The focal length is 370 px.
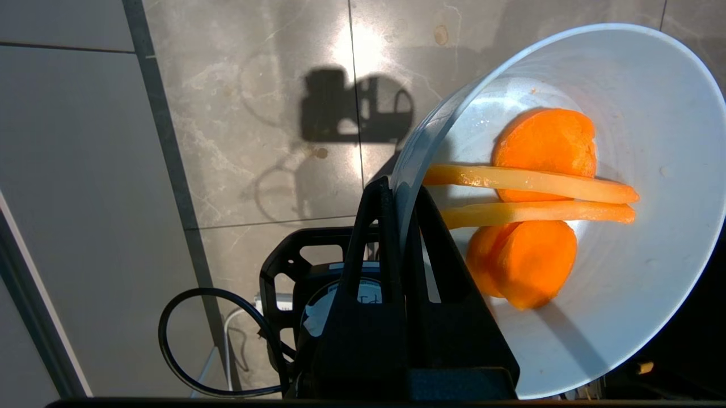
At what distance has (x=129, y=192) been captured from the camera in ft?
1.78

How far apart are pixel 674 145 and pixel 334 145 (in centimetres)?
62.9

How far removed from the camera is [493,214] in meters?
0.19

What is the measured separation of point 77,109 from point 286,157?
1.216 ft

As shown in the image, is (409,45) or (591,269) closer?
(591,269)

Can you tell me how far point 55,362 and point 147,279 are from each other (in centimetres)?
19.2

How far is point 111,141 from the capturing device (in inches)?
20.15

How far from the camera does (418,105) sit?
0.74 meters

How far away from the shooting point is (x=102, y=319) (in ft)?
1.51

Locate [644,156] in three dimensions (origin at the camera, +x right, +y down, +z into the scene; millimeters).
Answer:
(146, -27, 189)

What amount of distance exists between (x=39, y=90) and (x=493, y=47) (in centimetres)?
69.9

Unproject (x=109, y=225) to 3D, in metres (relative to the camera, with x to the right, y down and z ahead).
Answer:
(-0.341, 0.022, 0.493)

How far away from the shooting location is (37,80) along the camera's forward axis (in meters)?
0.40

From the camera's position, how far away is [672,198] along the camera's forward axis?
18.5cm

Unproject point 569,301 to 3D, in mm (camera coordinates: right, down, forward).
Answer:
(121, 54, 214)

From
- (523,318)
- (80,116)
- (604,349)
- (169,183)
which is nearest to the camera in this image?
(604,349)

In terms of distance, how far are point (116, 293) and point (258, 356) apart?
53.4cm

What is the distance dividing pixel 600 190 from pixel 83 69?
0.58 meters

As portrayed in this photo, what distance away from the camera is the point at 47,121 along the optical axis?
404 millimetres

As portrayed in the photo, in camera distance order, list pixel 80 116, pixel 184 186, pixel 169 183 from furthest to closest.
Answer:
pixel 184 186 → pixel 169 183 → pixel 80 116

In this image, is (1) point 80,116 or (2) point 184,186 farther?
(2) point 184,186

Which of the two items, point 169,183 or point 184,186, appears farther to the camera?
point 184,186

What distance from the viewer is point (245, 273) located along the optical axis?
0.86 meters
